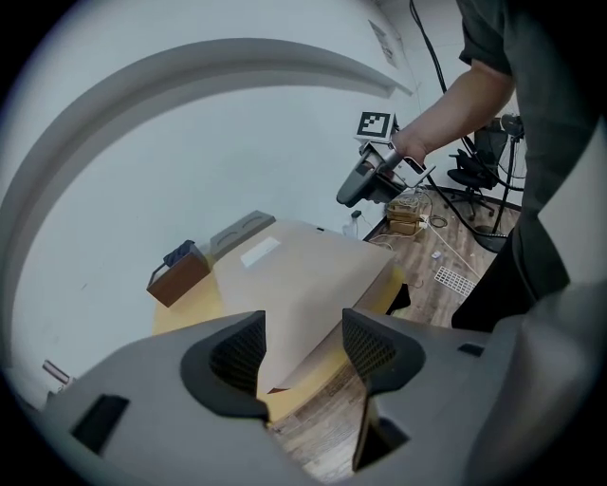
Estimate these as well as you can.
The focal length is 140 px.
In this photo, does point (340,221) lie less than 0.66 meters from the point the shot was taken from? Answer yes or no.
no

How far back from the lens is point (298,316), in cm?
Its depth is about 17.2 centimeters.

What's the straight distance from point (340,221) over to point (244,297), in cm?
~92.8 centimeters

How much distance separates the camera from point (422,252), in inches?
Its depth is about 41.3 inches.

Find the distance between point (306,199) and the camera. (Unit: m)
0.803 meters from the camera.

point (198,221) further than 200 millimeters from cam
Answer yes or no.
yes

